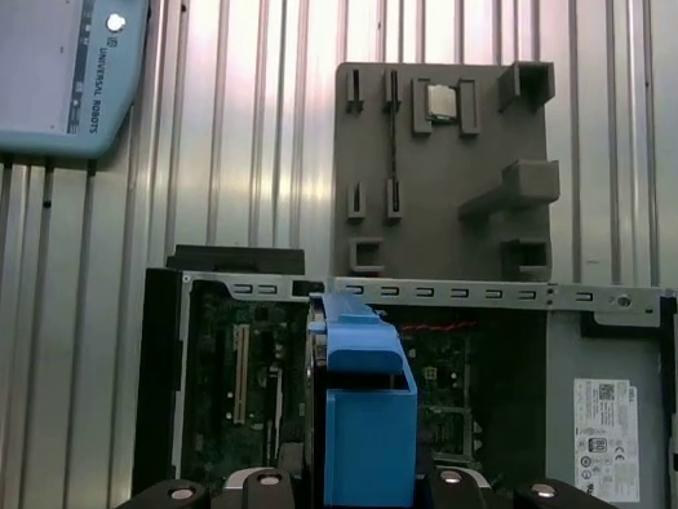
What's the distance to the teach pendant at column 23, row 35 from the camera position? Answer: 0.459m
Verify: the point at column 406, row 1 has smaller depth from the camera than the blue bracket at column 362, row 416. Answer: no
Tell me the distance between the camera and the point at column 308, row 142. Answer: 0.503m
